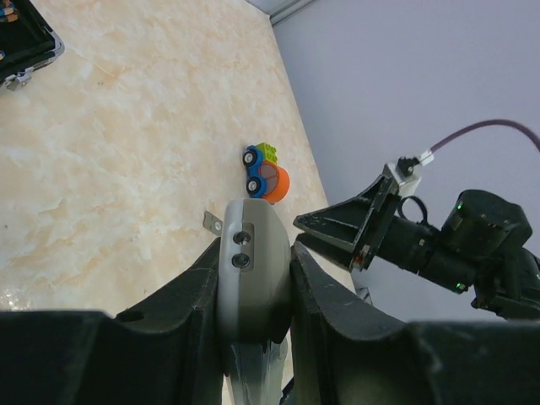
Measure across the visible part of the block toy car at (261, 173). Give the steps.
True size ≈ 6.2 cm
Opposite edges: (247, 176), (285, 170)
Apparent size = √((285 - 247)² + (176 - 170)²) = 38 px
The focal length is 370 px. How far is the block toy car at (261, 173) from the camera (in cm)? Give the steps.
Depth = focal length × true size / apparent size = 370 × 6.2 / 38 = 60.4 cm
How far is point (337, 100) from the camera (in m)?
0.885
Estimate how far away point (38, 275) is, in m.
0.290
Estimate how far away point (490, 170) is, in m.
0.743
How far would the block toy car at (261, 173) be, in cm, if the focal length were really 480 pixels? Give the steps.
Depth = focal length × true size / apparent size = 480 × 6.2 / 38 = 78.3 cm
